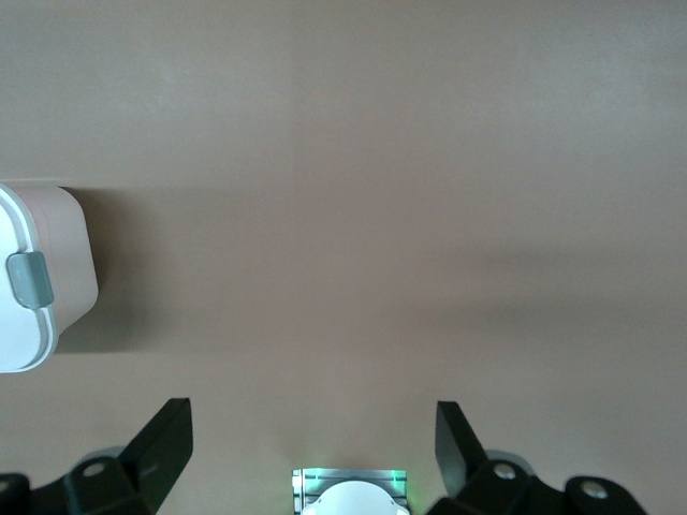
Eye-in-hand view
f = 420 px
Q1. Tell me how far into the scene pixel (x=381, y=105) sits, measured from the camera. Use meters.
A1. The depth is 0.554 m.

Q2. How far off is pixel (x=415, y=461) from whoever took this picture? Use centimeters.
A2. 70.1 cm.

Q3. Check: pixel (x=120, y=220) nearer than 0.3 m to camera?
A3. no

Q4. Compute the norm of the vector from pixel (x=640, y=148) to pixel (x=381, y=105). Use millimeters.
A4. Around 358 mm.

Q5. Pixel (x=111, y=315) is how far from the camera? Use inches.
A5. 25.4 in, roughly.

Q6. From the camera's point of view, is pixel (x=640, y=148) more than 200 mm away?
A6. yes

